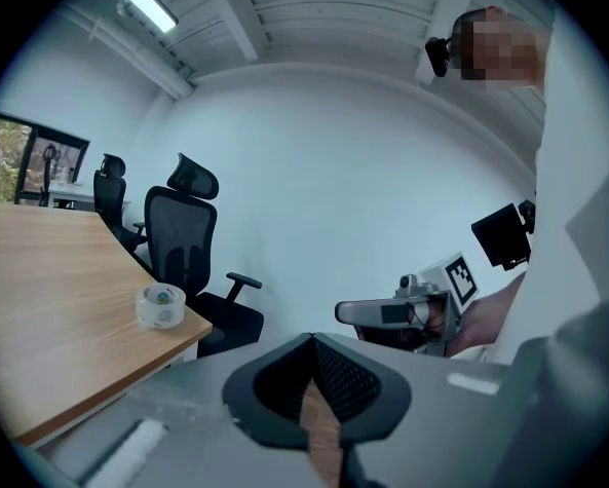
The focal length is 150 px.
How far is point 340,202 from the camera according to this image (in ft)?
3.378

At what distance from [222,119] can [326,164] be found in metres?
1.188

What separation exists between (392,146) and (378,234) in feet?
2.303

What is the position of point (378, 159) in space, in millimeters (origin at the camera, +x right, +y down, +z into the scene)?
(533, -619, 994)

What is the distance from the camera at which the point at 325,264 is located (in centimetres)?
103.7

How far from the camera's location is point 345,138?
40.63 inches

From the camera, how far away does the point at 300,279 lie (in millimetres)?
1062

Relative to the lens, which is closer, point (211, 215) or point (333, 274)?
point (211, 215)

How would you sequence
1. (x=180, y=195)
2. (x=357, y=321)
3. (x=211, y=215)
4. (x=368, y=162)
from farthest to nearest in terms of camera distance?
(x=368, y=162), (x=211, y=215), (x=180, y=195), (x=357, y=321)

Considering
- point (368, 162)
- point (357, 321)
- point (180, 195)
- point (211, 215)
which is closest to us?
point (357, 321)

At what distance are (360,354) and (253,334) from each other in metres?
0.873

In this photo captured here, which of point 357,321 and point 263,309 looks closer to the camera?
point 357,321

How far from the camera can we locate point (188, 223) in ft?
2.240

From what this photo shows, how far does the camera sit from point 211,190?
0.787 metres

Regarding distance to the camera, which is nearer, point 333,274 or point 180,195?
point 180,195

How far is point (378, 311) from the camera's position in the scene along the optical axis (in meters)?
0.150

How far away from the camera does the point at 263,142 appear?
1132 millimetres

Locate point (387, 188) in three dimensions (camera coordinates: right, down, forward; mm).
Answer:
(580, -394, 982)

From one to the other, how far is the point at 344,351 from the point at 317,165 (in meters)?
1.172

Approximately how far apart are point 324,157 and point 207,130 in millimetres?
1239

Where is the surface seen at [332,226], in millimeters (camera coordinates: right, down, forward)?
(188, -119, 1035)

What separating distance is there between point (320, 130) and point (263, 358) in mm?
1378

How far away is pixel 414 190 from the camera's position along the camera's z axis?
0.951m
